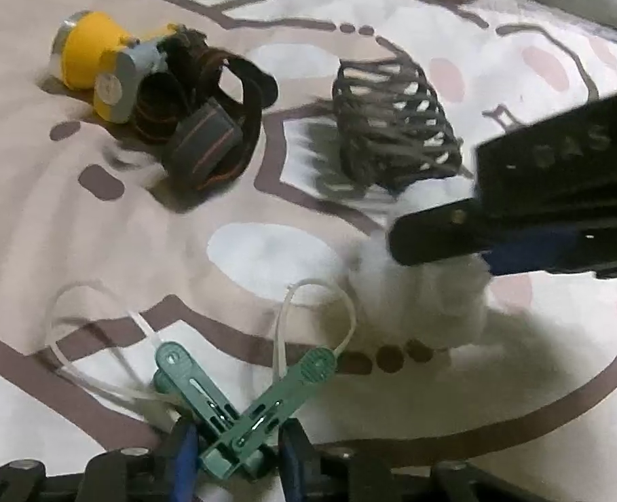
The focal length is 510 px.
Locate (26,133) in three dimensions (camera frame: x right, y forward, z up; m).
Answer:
(-0.145, 0.233, 0.066)

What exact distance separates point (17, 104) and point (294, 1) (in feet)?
0.756

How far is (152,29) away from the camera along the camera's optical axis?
12.55 inches

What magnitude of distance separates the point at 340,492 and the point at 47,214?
0.176 meters

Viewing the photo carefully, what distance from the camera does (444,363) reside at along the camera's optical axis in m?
0.208

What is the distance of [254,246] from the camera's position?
9.04 inches

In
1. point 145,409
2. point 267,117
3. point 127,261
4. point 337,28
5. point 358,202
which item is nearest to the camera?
point 145,409

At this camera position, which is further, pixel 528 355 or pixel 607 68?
pixel 607 68

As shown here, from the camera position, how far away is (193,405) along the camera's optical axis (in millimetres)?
138

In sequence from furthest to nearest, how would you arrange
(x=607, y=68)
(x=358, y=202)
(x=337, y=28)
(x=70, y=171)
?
(x=607, y=68) → (x=337, y=28) → (x=358, y=202) → (x=70, y=171)

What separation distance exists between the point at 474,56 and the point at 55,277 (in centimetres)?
34.2

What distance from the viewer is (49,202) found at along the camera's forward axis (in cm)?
20.8

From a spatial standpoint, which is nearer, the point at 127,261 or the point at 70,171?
the point at 127,261

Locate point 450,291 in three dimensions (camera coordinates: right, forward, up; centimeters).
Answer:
(4.9, 16.9, -1.3)

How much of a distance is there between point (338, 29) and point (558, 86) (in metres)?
0.185

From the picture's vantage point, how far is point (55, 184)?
21.6 cm

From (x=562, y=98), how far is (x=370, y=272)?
0.286 metres

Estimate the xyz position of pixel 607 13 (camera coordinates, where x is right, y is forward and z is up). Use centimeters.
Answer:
(42.9, 56.6, 34.2)

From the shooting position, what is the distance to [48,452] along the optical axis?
140 mm

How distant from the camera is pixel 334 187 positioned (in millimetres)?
267

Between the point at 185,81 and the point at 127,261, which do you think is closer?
the point at 127,261

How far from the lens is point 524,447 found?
0.619 ft

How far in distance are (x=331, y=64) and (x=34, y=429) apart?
28.9 cm
